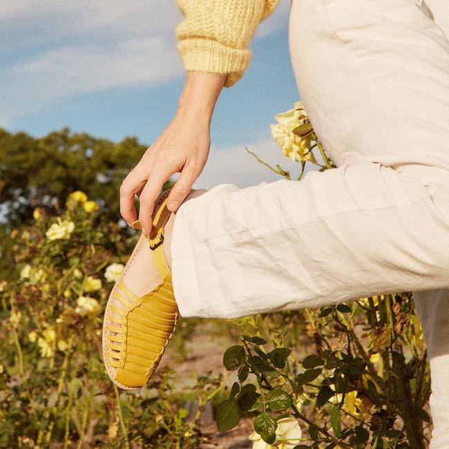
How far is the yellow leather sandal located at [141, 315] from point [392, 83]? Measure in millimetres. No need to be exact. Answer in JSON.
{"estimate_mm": 422}

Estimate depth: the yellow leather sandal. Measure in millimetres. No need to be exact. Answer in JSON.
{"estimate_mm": 1293}

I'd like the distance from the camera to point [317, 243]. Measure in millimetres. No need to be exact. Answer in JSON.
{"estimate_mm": 1037}

